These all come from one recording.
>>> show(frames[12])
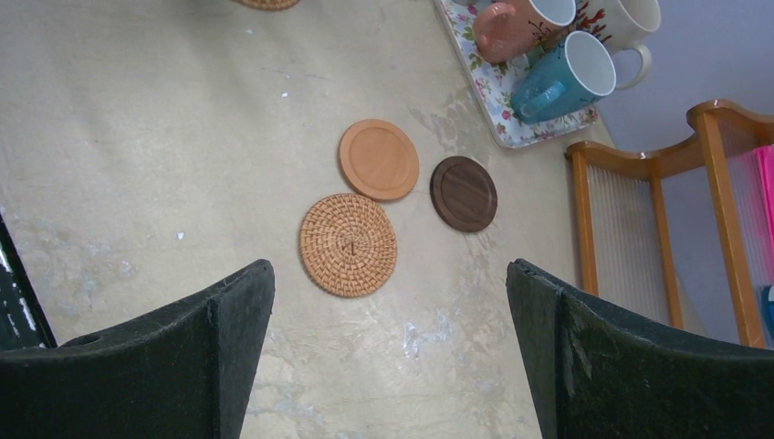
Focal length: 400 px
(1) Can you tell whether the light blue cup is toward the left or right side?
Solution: right
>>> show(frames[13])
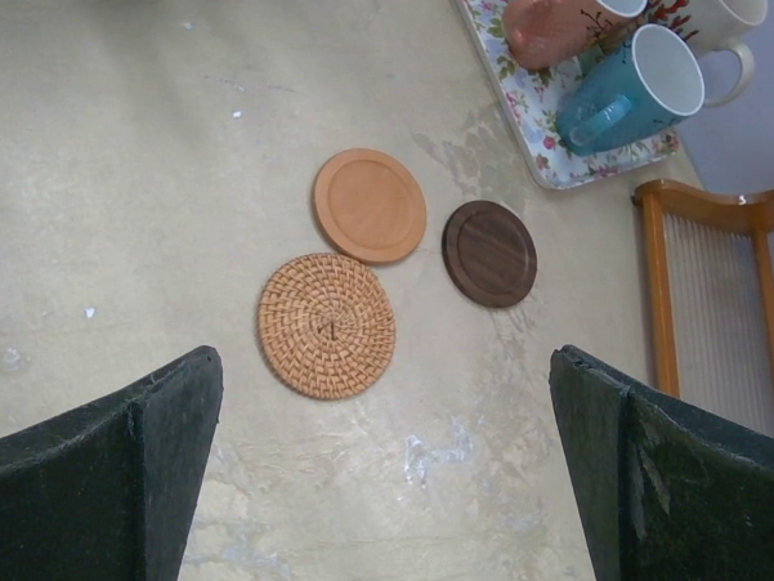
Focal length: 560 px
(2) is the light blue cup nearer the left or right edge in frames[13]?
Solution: right
